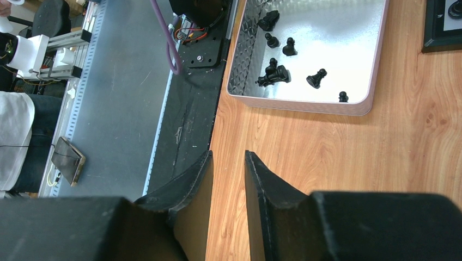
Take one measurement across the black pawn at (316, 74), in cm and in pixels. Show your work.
True size ≈ 2.4 cm
Opposite edges: (311, 85), (320, 69)
Size in pixels = √((320 - 311)² + (85 - 69)²) = 18 px
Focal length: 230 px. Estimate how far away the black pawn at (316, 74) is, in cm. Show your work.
Depth = focal length × true size / size in pixels = 230 × 2.4 / 18 = 30.7 cm
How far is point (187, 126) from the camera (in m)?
0.408
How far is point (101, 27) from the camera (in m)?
0.654
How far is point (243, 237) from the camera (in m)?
0.318
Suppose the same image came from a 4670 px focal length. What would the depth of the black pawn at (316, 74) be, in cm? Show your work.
Depth = focal length × true size / size in pixels = 4670 × 2.4 / 18 = 622.7 cm
